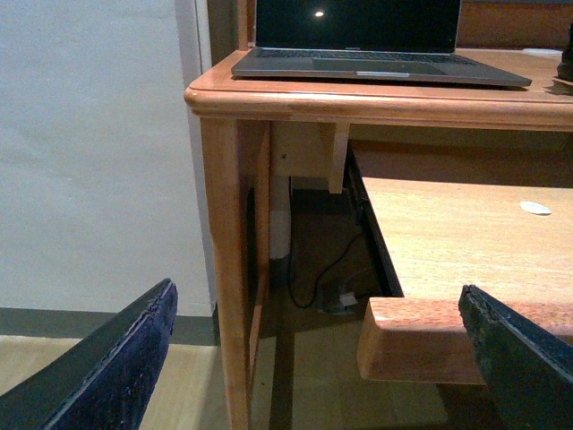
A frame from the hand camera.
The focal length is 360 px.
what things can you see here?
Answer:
a wooden desk with an open drawer or pull-out shelf, a laptop, a small pale flat object, a cable and a dark object at the right edge.
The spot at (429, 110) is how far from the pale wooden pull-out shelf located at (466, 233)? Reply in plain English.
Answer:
roughly 11.6 centimeters
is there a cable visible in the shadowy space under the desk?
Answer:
yes, a thin dark cable hangs down there.
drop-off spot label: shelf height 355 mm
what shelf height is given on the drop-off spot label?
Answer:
355 mm
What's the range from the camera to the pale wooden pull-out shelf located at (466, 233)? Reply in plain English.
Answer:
Somewhere near 27.8 centimeters.
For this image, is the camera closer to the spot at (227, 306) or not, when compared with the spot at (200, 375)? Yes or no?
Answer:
yes
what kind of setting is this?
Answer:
it's indoors, at a wooden desk next to a plain light-coloured wall.
